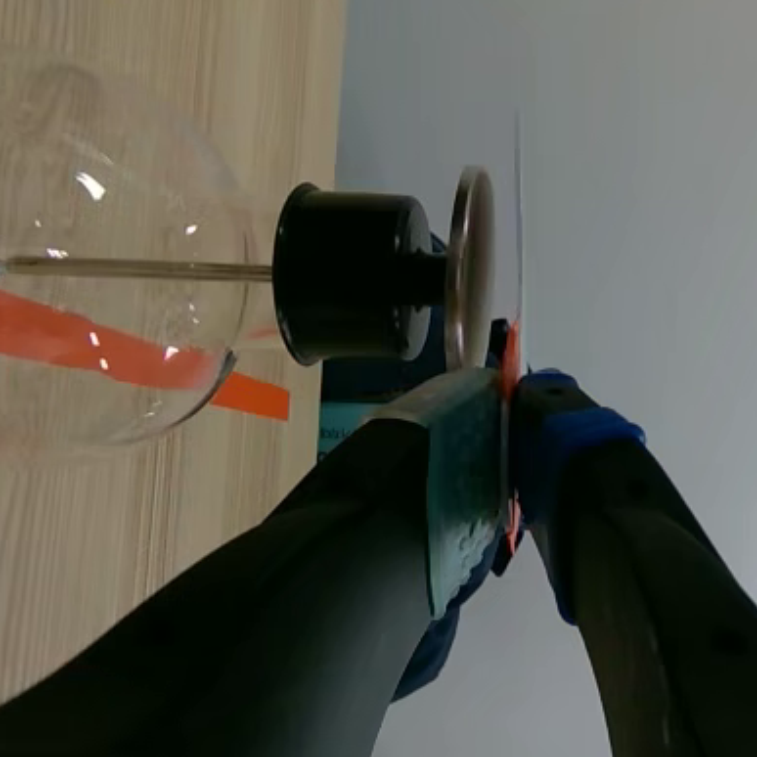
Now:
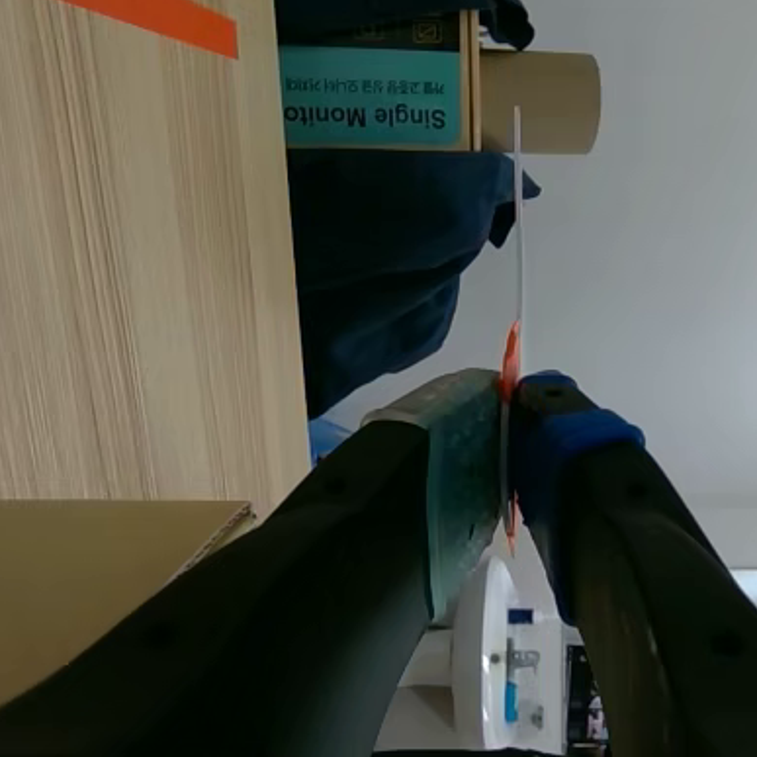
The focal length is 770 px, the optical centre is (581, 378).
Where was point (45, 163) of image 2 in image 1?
[129, 520]
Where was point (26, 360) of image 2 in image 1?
hidden
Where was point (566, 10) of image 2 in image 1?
[565, 362]
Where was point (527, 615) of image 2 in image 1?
out of view
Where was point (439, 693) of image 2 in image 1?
out of view
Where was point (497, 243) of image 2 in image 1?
[498, 573]
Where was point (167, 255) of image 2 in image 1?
hidden
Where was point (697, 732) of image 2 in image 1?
on the gripper
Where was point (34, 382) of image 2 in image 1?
hidden
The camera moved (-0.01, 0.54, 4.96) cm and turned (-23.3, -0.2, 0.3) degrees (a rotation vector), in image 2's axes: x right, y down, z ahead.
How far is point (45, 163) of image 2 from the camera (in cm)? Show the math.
Match in image 1: (129, 520)
Lens distortion: too large to triangulate
Depth ≈ 25.6 cm
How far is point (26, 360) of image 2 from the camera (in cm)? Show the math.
Match in image 1: hidden, so can't triangulate
Depth ≈ 24.7 cm
